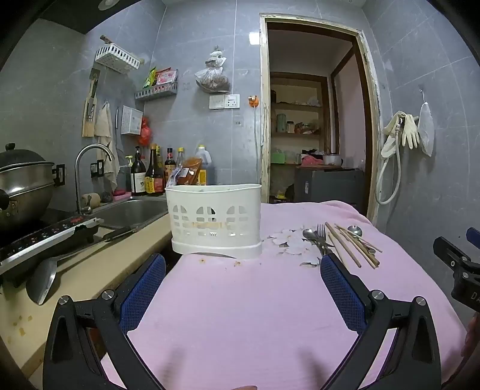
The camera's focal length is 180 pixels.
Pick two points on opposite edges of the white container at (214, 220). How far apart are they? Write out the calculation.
True size: about 17.4 cm
Opposite edges: (170, 223), (260, 221)
Size in the image = sqrt((260 - 170)^2 + (223 - 221)^2) = 90 px
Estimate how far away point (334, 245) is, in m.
0.361
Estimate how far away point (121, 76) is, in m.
0.673
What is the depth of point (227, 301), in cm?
21.0
